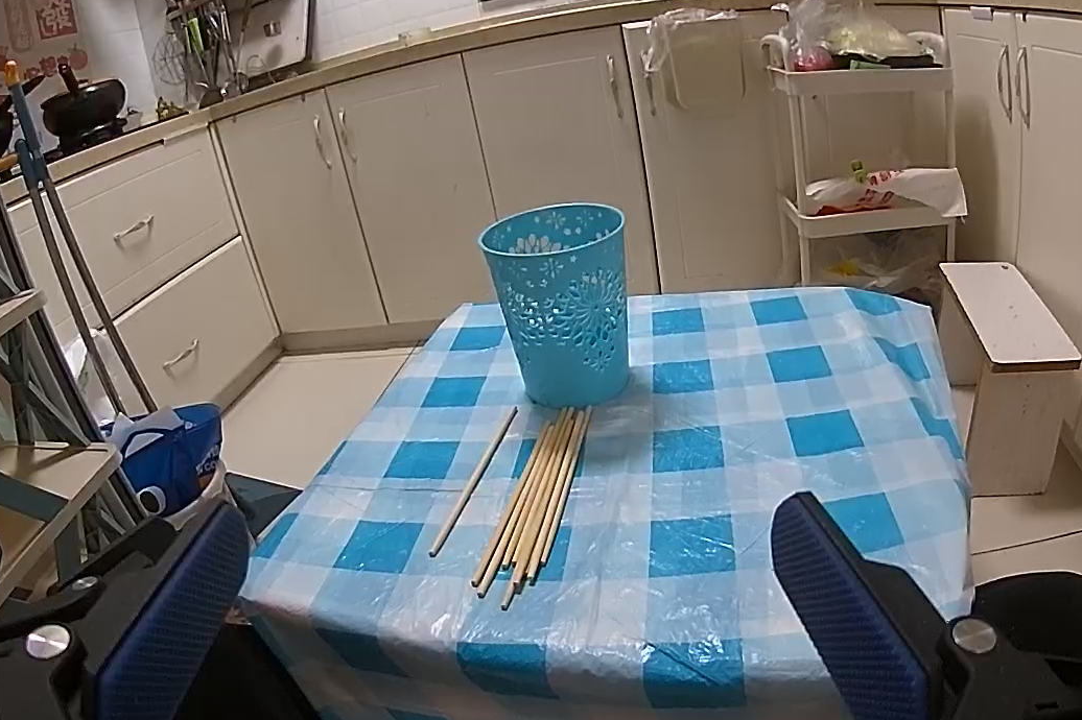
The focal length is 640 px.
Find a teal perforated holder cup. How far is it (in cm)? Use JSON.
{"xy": [555, 261], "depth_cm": 50.9}
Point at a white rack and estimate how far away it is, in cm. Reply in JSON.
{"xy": [845, 115], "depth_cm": 123.2}
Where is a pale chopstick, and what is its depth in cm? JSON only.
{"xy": [496, 439], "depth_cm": 55.8}
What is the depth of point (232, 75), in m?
1.907
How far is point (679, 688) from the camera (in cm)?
30.6
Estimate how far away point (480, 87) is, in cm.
141.9
